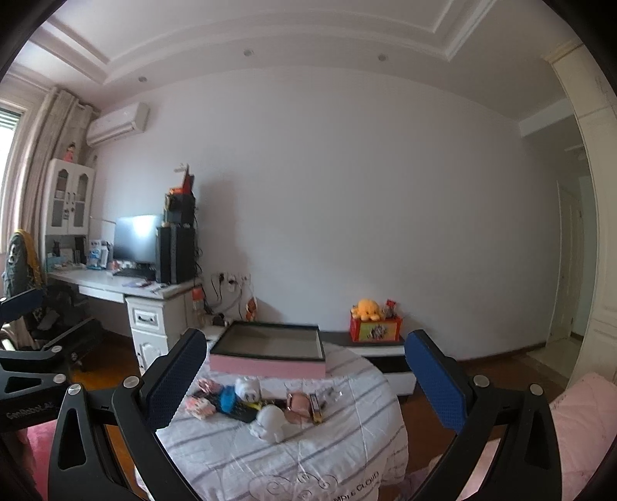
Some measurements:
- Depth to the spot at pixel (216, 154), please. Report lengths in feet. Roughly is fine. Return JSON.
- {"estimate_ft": 5}
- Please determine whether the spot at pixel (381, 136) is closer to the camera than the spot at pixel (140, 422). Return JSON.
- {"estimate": false}
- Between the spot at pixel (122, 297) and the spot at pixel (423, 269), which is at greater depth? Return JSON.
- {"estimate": "spot at pixel (423, 269)"}
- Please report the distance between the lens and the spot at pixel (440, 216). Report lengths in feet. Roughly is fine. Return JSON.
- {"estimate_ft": 5}
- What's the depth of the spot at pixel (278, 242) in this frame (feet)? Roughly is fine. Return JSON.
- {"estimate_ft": 5}
